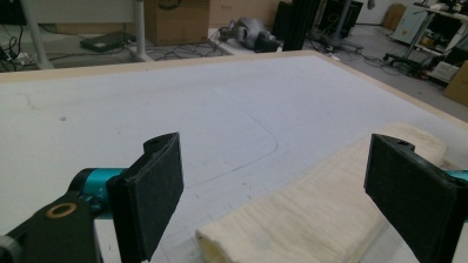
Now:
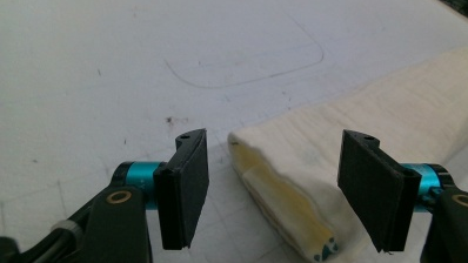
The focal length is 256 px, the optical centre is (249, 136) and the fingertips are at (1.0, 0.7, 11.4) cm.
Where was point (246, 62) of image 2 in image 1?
[212, 161]
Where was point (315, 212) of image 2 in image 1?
out of view
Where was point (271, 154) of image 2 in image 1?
[227, 245]
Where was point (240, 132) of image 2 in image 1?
[203, 228]
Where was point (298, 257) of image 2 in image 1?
out of view
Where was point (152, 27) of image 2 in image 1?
[133, 141]
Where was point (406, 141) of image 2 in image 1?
[340, 217]
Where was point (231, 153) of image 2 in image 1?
[199, 245]
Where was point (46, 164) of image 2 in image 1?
out of view
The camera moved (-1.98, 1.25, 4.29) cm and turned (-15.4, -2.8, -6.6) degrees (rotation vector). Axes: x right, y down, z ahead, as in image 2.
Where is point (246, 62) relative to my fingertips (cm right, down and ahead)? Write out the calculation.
Same point in image 1: (212, 161)
Lens distortion: small
Corrected for the turn = (212, 161) rotated by (15.4, 2.8, 6.6) degrees = (226, 88)
Disparity in y = 88 − 62 = 26 px
Pixels from centre = 88 − 136 = -48 px
Depth = (focal length × move down − pixels from centre × move ahead) ÷ disparity = (256 × 1.25 − (-48) × 4.29) ÷ 26 = (320 − (-205.92)) ÷ 26 = 525.92 ÷ 26 = 20.2 cm
Right of the camera = (x − centre x) × depth ÷ focal length = (246 − 249) × 20.2 ÷ 256 = -0.2 cm
Down from the camera = (y − centre y) × depth ÷ focal length = (62 − 136) × 20.2 ÷ 256 = -5.8 cm
From the fingertips = (right, down, depth) − fingertips = (-0.2, -5.8, 20.2) − (1.0, 0.7, 11.4) = (-1.2, -6.5, 8.8) cm
If I closed now, would that point be between the fingertips? no
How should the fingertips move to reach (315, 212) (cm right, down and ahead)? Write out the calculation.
Same point in image 1: out of view, so can't triangulate
Depth by eye ≈ 8.7 cm
Right of the camera = (x − centre x) × depth ÷ focal length = (315 − 249) × 8.7 ÷ 256 = 2.2 cm
Down from the camera = (y − centre y) × depth ÷ focal length = (212 − 136) × 8.7 ÷ 256 = 2.6 cm
From the fingertips = (right, down, depth) − fingertips = (2.2, 2.6, 8.7) − (1.0, 0.7, 11.4) = (1.2, 1.9, -2.7) cm
If I closed now, would that point be between the fingertips? maybe
